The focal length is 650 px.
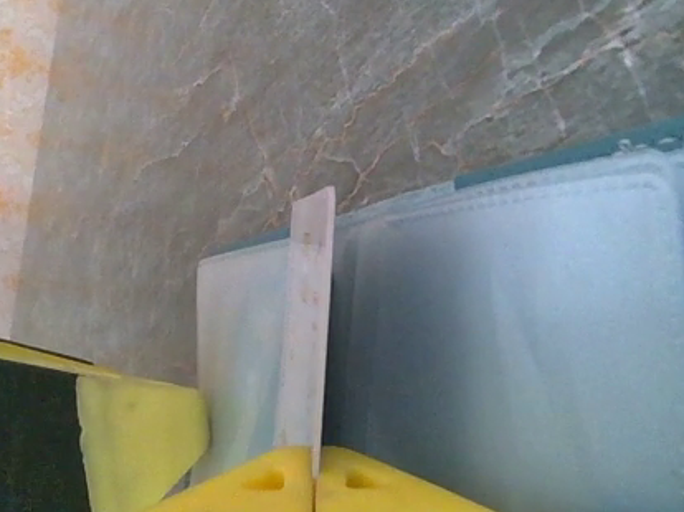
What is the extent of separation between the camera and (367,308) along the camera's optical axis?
0.398ft

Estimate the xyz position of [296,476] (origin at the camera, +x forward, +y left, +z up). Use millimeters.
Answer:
(81, 6, -27)

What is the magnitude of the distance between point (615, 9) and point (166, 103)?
0.197m

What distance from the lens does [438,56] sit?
0.119m

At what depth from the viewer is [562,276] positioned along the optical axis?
87 millimetres

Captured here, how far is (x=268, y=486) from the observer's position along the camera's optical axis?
8.1 cm

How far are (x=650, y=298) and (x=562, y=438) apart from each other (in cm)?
2.2

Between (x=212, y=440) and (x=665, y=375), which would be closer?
(x=665, y=375)

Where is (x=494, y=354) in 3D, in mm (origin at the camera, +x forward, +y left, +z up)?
(95, -22, -14)

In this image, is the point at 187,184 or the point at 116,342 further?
the point at 116,342

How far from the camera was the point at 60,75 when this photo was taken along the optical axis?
0.488m

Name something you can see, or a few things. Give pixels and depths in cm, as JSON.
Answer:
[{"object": "pale pink credit card", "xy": [311, 316], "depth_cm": 10.4}]

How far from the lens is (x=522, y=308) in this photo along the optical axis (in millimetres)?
92

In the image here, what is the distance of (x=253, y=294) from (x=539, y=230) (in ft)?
0.259

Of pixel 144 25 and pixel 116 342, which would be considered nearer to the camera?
pixel 116 342

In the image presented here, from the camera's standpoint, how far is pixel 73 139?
0.404 meters

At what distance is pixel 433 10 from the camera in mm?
122
